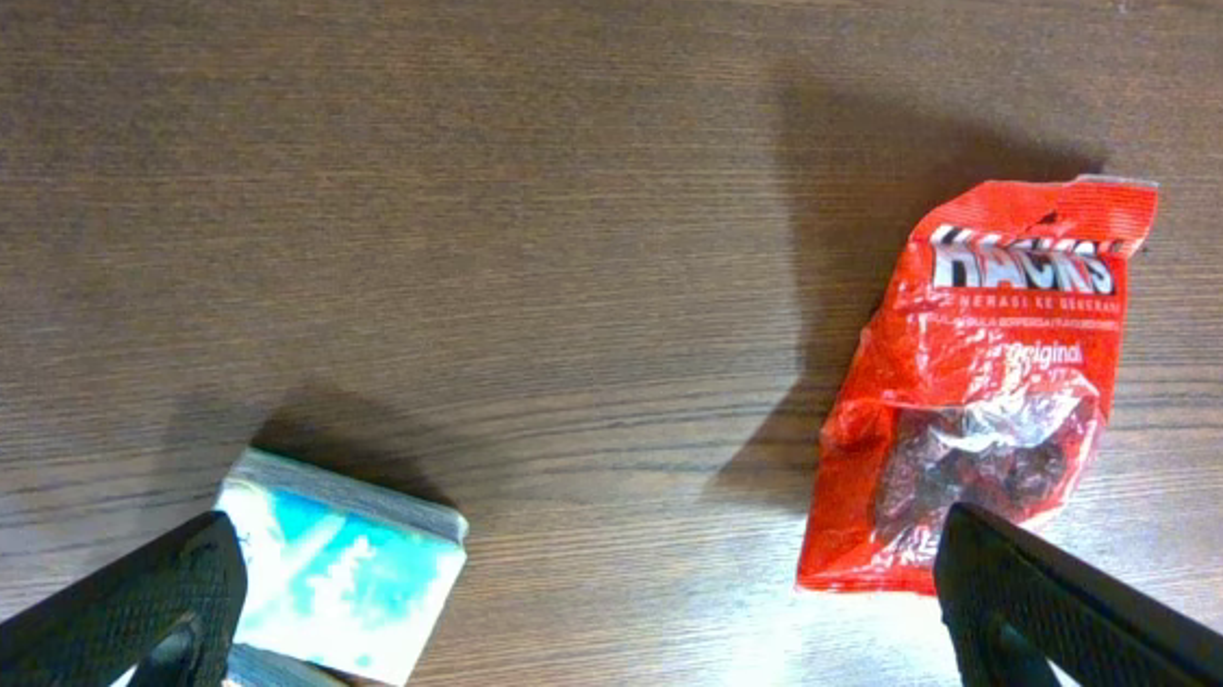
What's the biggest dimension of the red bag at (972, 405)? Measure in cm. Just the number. 14.0
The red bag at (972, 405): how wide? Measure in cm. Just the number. 8.6
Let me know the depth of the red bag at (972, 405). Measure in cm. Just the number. 23.3
